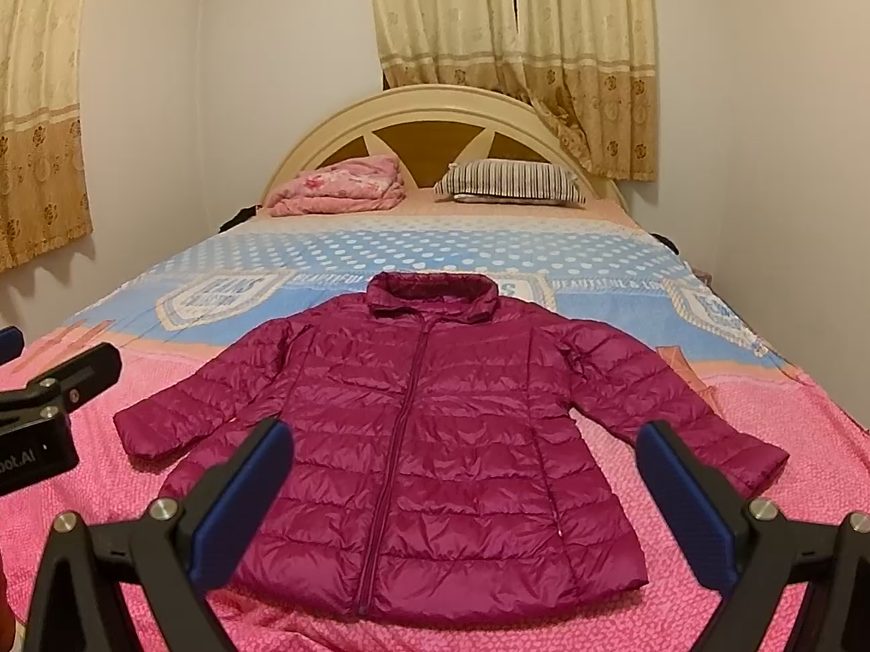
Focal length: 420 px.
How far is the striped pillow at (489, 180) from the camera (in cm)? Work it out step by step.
Physical span ≈ 55.0 cm
Edges: (442, 179), (577, 183)
Span in the image = √((577 - 442)² + (183 - 179)²) = 135 px
Distance = focal length × physical span / span in the image = 420 × 55.0 / 135 = 171.1 cm
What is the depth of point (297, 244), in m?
1.164
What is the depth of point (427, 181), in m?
1.938
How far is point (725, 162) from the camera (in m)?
1.713
